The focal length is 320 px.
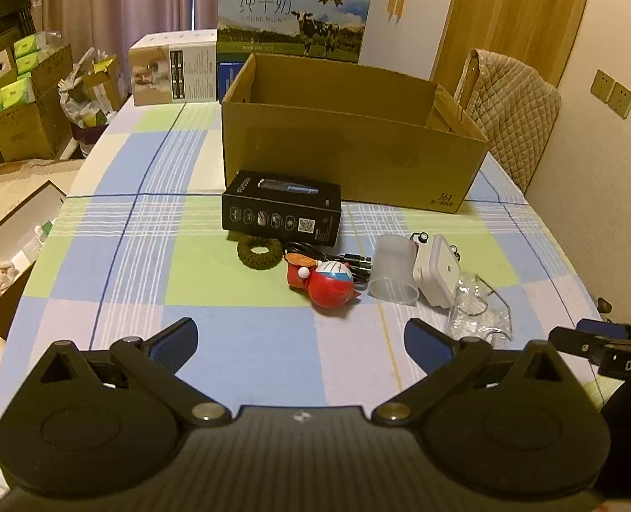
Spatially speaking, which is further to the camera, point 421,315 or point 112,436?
point 421,315

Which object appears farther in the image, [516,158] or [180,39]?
[516,158]

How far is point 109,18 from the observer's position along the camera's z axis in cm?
99.6

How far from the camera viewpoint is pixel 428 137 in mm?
341

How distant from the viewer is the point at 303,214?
0.33 metres

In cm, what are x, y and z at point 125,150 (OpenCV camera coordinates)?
(-31.4, -17.3, 43.5)

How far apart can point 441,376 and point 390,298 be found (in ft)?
0.84

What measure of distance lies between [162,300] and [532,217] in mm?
597

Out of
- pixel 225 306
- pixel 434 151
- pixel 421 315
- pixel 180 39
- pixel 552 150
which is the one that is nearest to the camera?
pixel 225 306

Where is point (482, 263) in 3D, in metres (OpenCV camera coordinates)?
(0.227, 0.012, 0.386)

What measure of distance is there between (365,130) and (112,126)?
47.8 centimetres

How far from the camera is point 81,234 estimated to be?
0.32 meters

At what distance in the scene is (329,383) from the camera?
0.861 feet

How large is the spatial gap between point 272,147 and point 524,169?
98.0cm

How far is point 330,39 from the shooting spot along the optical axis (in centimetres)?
48.8

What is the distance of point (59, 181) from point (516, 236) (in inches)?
46.90

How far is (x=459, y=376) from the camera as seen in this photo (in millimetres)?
73

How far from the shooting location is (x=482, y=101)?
0.73 meters

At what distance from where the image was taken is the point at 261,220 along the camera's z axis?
332 millimetres

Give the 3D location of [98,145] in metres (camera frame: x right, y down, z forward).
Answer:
(-0.381, -0.192, 0.435)

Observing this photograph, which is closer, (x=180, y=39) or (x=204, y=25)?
(x=180, y=39)

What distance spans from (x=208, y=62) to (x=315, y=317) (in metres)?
0.51

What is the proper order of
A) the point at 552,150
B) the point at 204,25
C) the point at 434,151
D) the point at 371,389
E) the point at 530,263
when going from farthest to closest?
the point at 204,25 → the point at 552,150 → the point at 530,263 → the point at 434,151 → the point at 371,389
